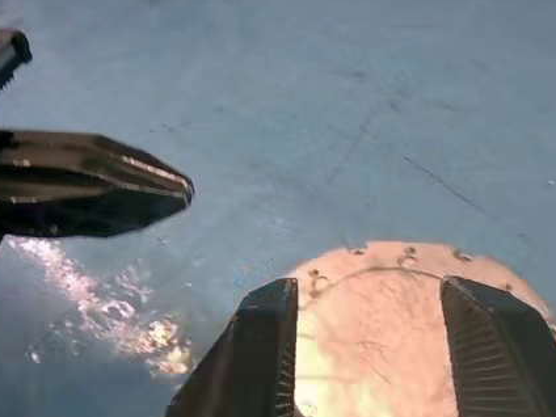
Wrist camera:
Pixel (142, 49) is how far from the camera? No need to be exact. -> 40 cm
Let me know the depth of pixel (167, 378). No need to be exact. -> 20 cm
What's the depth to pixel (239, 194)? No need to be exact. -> 26 cm
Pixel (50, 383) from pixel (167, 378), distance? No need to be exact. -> 5 cm
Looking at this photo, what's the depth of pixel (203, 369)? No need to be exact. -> 7 cm
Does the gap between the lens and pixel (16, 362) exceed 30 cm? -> nope
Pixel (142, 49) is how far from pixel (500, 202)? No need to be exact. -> 30 cm
